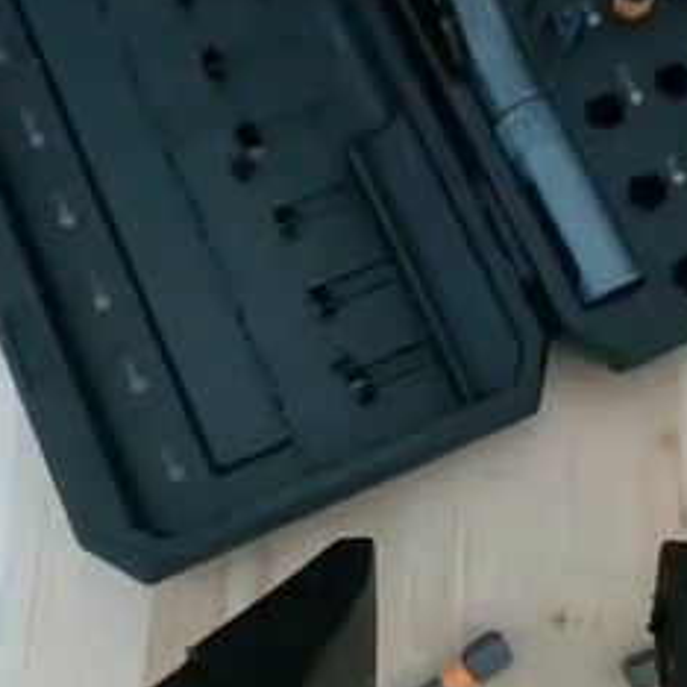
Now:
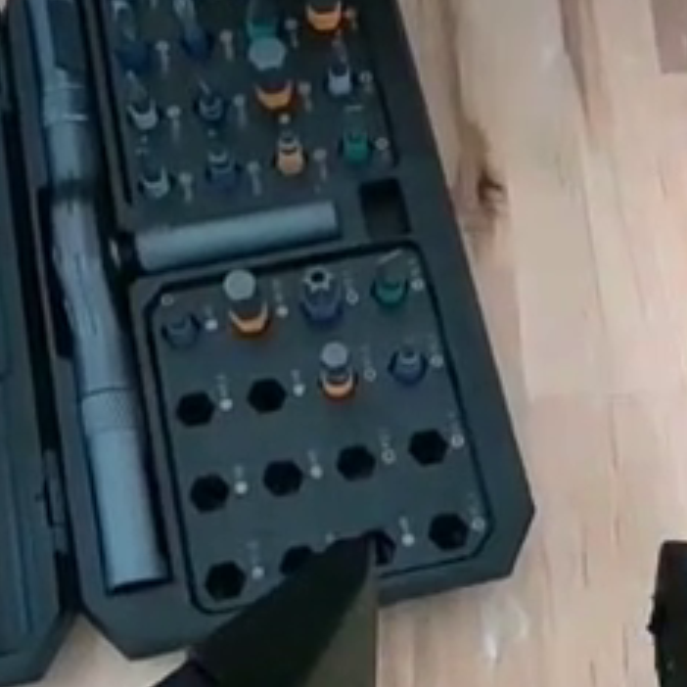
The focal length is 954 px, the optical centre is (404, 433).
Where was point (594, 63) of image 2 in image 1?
out of view
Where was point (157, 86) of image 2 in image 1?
out of view
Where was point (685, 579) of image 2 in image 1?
on the gripper
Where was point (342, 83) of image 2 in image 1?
out of view
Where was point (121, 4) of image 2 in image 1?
out of view
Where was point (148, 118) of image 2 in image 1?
out of view
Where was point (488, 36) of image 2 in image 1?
out of view
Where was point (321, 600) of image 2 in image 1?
on the gripper
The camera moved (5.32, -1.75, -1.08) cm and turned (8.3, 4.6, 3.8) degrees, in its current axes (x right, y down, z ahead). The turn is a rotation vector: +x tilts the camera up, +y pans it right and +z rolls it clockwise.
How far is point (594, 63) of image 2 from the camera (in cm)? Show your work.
Same point in image 1: out of view, so can't triangulate
Depth ~ 24.3 cm
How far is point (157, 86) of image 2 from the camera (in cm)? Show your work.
Same point in image 1: out of view, so can't triangulate
Depth ~ 21.4 cm
